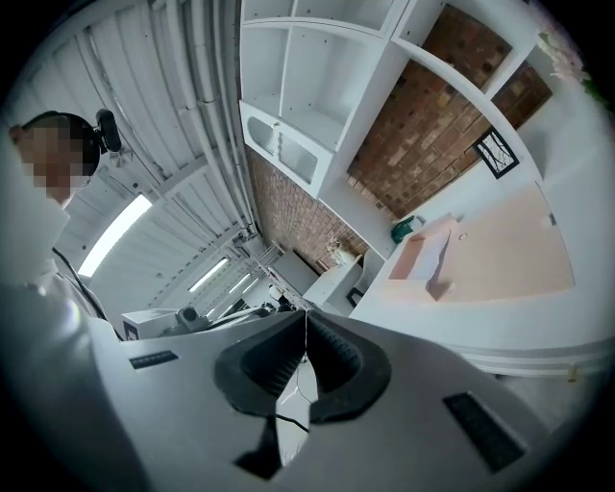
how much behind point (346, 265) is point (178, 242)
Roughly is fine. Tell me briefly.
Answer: Something like 0.6 m.
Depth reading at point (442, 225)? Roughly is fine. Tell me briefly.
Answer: About 0.4 m.
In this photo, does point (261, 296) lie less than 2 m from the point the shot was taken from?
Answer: no
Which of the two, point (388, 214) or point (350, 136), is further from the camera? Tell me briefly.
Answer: It's point (388, 214).
